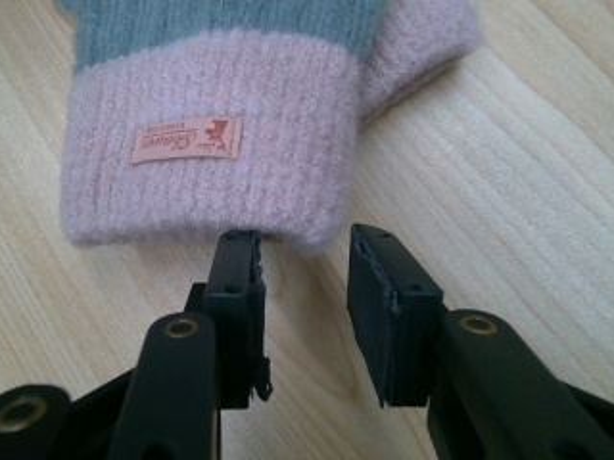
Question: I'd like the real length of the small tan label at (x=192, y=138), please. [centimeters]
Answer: ~2.8 centimeters

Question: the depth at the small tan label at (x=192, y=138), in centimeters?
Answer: ~10.6 centimeters

